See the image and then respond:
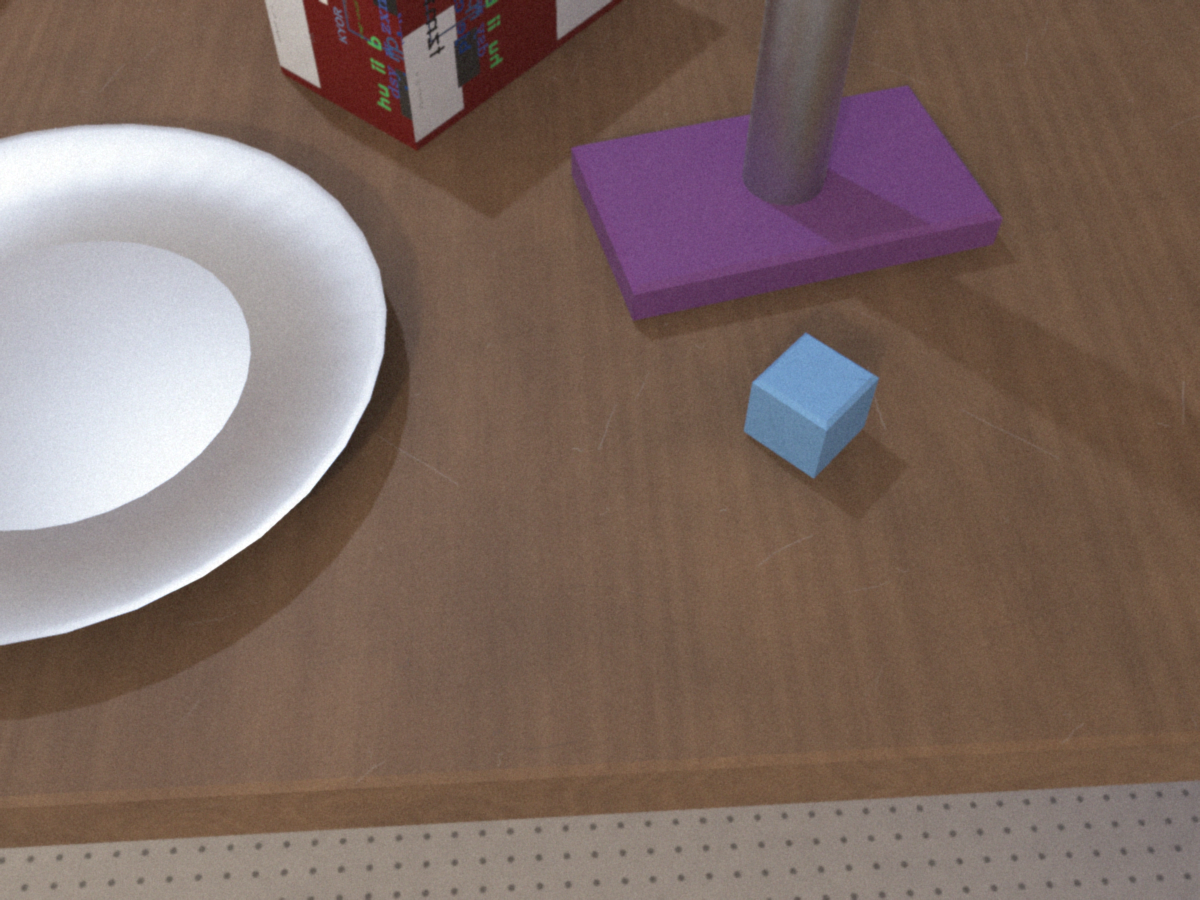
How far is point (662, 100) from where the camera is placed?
0.426 metres

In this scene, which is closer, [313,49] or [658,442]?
[658,442]

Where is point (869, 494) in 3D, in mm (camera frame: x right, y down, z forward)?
(73, 12, 327)

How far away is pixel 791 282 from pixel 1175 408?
11.5cm

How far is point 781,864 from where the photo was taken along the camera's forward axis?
0.885 m

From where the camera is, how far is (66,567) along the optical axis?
11.72 inches

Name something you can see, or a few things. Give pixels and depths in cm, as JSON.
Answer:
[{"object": "cube", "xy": [809, 404], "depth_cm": 31.4}]

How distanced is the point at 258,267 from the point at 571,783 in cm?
18.2

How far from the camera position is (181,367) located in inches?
13.61

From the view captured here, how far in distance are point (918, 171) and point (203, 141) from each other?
0.227 m

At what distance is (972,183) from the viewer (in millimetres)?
380

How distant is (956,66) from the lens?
1.443 ft

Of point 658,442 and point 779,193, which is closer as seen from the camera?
point 658,442

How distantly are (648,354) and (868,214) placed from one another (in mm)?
82

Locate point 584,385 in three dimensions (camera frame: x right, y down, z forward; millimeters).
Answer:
(-4, -19, 349)

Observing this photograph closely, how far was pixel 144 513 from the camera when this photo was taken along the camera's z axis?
312 mm

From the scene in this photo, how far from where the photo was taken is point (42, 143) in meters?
0.385

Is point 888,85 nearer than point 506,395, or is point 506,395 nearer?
point 506,395
